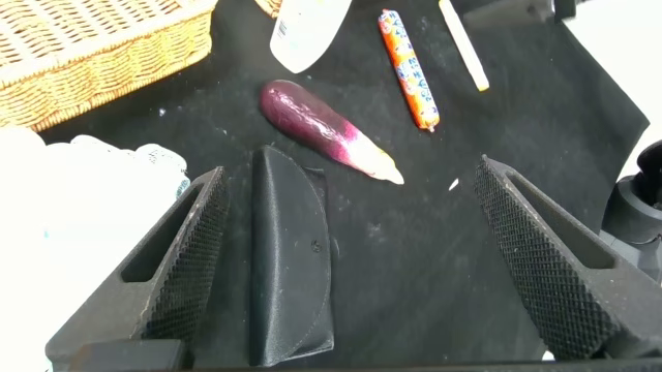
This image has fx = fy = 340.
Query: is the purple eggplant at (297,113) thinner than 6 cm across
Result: Yes.
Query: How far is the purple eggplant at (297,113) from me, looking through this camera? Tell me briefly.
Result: Estimated at 31.4 cm.
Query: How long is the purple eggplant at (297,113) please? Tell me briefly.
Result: It's about 17.6 cm long.
